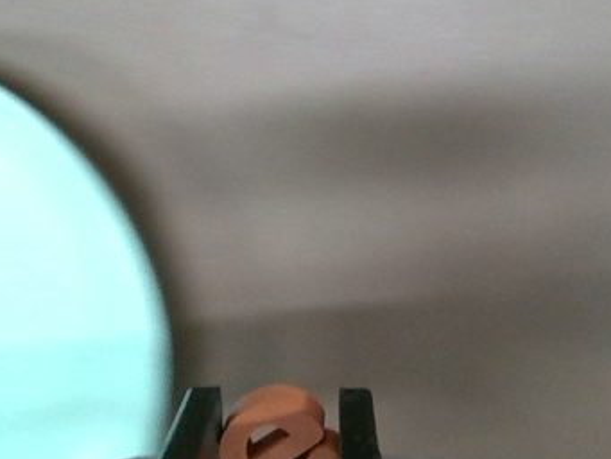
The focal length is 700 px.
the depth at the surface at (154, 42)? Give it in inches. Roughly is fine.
9

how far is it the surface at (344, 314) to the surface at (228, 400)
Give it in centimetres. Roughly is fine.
5

